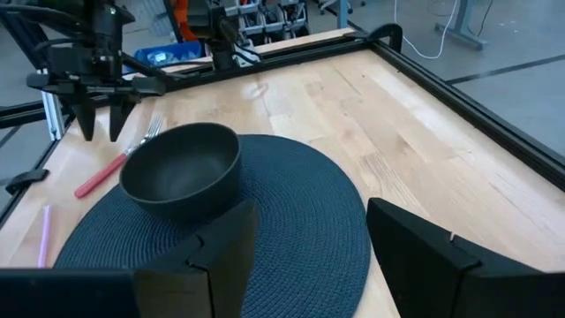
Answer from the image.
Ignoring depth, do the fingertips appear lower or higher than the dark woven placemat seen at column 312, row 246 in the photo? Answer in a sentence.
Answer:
In the photo, the fingertips appear higher than the dark woven placemat seen at column 312, row 246.
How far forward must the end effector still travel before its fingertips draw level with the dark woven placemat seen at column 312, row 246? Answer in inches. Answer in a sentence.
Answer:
Projected onto the approach axis, the distance from the fingertips to the dark woven placemat seen at column 312, row 246 comes to 7 in.
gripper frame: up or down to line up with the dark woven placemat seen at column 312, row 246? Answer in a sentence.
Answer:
In the gripper's frame, the vertical direction toward the dark woven placemat seen at column 312, row 246 is down.
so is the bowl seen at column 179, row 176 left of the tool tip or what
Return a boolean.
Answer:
true
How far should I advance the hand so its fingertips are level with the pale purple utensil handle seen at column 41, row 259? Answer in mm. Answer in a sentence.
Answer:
Along the tool axis, the pale purple utensil handle seen at column 41, row 259 sits beyond the tool tip by 192 mm.
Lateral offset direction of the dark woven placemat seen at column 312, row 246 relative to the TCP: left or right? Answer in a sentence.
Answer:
Horizontally, the dark woven placemat seen at column 312, row 246 is offset from the gripper to the right.
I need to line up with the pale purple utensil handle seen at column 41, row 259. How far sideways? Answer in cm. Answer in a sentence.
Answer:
The lateral move that lines the hand up with the pale purple utensil handle seen at column 41, row 259 is 31 cm to the left.
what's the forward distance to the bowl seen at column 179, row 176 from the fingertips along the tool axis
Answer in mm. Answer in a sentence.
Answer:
Looking down the gripper's axis, the fingertips are behind the bowl seen at column 179, row 176 by 274 mm.
